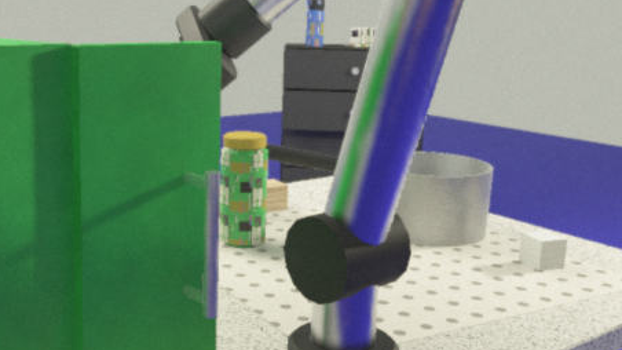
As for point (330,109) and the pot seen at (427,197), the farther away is point (330,109).
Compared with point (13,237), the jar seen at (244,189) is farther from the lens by 48.8 centimeters.
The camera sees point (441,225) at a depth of 102.2 centimeters.
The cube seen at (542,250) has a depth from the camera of 95.3 centimeters.
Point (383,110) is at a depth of 55.5 centimeters.
